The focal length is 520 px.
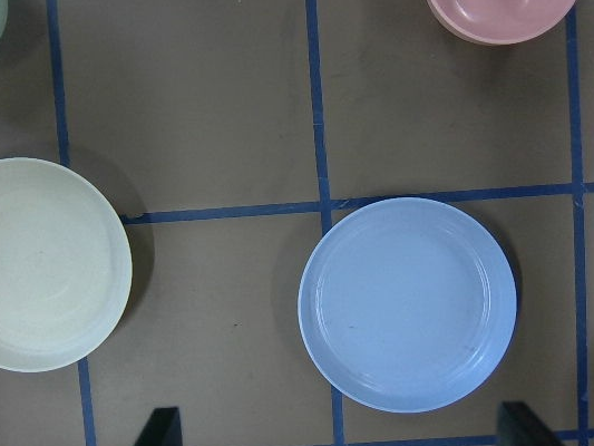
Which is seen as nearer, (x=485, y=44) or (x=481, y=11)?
(x=485, y=44)

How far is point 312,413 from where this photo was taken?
19.92 inches

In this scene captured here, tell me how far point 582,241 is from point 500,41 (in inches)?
8.04

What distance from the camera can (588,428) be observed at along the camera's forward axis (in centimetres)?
50.0

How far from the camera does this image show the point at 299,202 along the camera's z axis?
1.626ft

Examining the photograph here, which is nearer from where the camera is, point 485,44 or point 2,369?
point 485,44

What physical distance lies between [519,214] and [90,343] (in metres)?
0.423

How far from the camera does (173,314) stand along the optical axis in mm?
503

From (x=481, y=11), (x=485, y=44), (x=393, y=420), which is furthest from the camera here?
(x=393, y=420)

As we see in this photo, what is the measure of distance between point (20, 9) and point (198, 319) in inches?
13.40

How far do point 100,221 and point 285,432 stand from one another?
10.68 inches

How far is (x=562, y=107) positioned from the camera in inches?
19.03

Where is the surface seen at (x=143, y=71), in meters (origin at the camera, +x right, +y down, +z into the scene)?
(-0.145, -0.143, 0.492)

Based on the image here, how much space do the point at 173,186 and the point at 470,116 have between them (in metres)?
0.289

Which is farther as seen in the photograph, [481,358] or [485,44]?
[481,358]

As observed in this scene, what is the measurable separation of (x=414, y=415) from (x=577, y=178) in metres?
0.274

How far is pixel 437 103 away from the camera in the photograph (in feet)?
1.597

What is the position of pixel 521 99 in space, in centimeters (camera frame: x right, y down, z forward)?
(20.9, -11.5, 48.4)

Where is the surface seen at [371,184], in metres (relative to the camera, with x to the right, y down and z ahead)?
(0.071, -0.037, 0.493)

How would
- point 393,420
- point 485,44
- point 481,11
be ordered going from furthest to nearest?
point 393,420 → point 481,11 → point 485,44

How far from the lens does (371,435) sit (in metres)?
0.506

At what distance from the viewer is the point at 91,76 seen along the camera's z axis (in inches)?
19.44

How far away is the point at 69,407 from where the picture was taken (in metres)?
0.512
